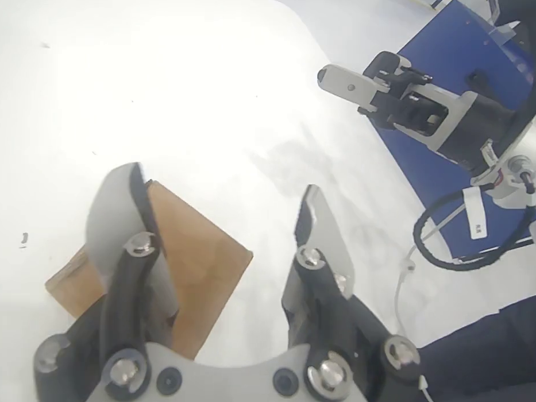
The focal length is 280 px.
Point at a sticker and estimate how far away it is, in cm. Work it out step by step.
Pixel: (472, 194)
Opposite edges: (470, 186), (481, 238)
Size in the image = √((481 - 470)² + (238 - 186)²) = 53 px
True size ≈ 3.8 cm
Distance from the camera = focal length × true size / size in the image = 280 × 3.8 / 53 = 20.1 cm
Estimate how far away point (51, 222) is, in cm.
20.8
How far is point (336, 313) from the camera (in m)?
0.075
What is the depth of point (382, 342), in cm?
7.3
